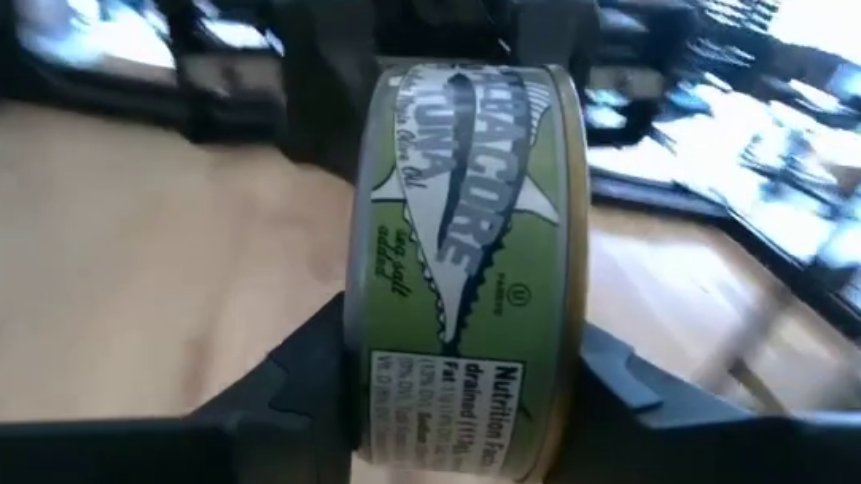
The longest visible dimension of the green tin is 69 mm.
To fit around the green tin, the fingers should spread 34 mm.
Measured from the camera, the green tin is 75 mm away.
